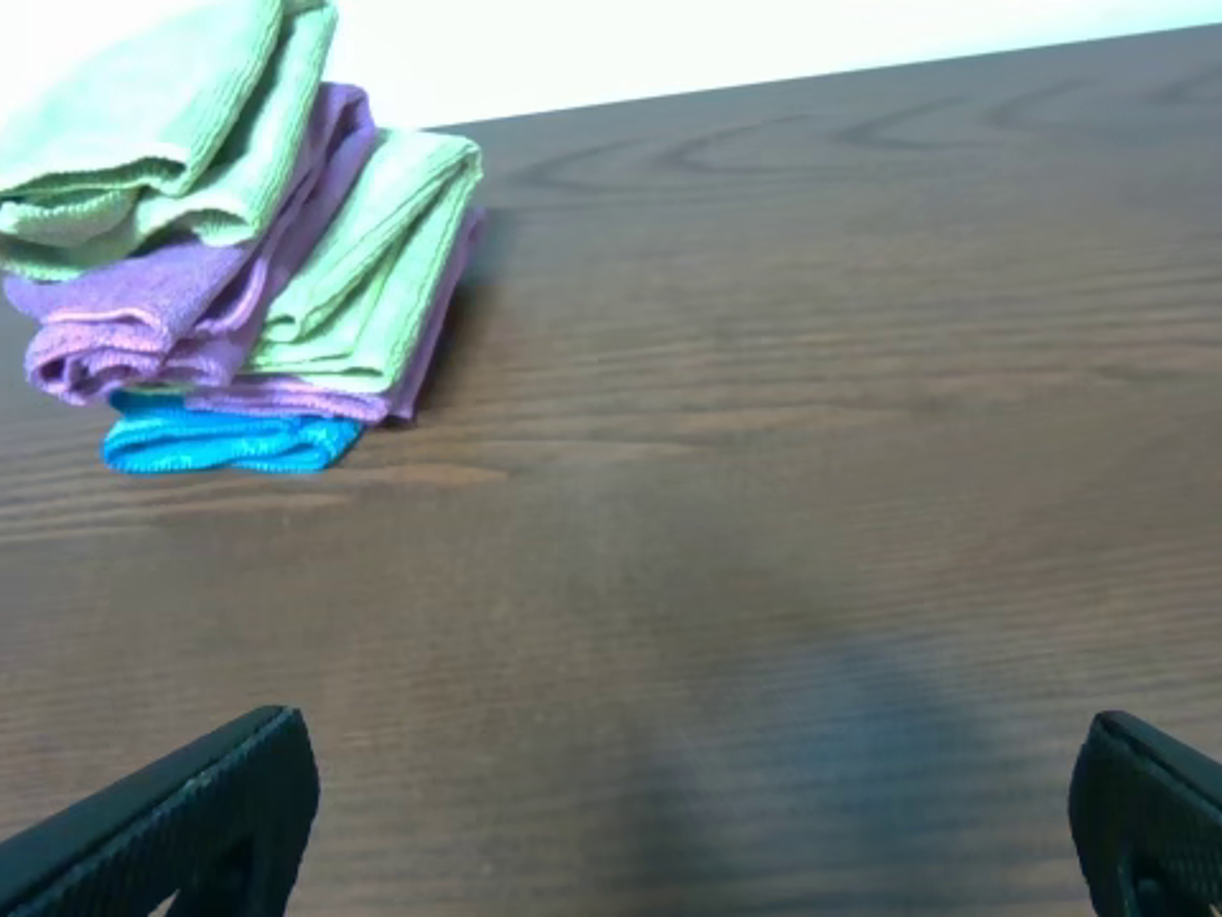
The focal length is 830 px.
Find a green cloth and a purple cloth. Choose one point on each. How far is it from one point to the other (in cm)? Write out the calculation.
Green cloth: at (350, 309), depth: about 31.7 cm
Purple cloth: at (156, 317), depth: about 26.5 cm
Offset across the image: about 4.3 cm
Depth offset = 31.7 - 26.5 = 5.2 cm
Straight-line distance = sqrt(offset across the image^2 + depth offset^2) = sqrt(4.3^2 + 5.2^2) = 6.7 cm
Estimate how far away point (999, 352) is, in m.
0.348
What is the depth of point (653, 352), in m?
0.368
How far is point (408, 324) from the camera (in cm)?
32.3
